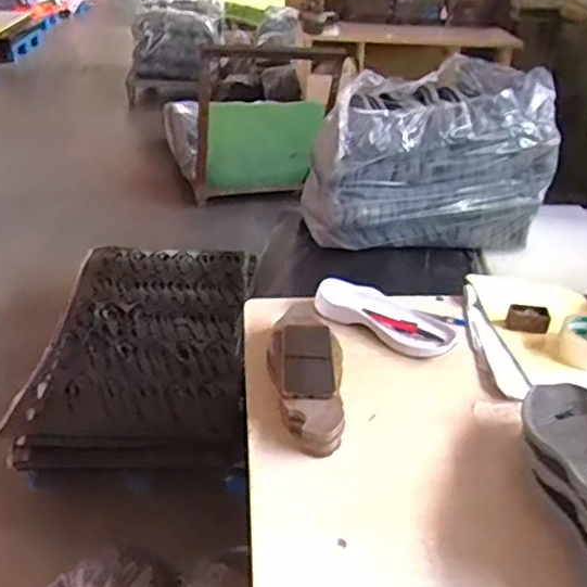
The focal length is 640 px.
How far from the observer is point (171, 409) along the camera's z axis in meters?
1.489

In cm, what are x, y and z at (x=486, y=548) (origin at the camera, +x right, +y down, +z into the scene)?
(21.9, 28.9, 72.0)

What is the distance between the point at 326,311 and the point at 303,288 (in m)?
0.658

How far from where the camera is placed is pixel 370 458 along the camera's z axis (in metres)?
0.855

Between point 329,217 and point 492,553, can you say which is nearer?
point 492,553

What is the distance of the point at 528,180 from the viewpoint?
1.635 m

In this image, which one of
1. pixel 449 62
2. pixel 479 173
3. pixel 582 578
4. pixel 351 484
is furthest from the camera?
pixel 449 62

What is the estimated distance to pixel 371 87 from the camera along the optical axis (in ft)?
5.512

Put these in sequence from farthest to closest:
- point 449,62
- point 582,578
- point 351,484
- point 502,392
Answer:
point 449,62 → point 502,392 → point 351,484 → point 582,578

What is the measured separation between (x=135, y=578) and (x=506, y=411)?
0.810 m

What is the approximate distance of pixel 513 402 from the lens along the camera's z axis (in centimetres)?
92.4

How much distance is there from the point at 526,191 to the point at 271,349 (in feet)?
3.347

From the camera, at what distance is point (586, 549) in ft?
2.166

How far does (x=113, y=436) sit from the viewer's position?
1.449m

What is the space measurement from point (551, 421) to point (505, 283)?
0.397 meters

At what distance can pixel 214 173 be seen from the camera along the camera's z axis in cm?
282.9

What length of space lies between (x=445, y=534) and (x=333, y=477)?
6.22 inches

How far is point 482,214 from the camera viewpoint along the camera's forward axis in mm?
1681

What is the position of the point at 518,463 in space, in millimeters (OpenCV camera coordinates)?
(285, 216, 803)

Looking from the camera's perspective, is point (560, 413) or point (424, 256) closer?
point (560, 413)

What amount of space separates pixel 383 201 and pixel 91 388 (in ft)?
2.836

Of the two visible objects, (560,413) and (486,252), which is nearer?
(560,413)

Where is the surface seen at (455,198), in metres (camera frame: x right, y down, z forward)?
(0.422, -0.250, 1.656)
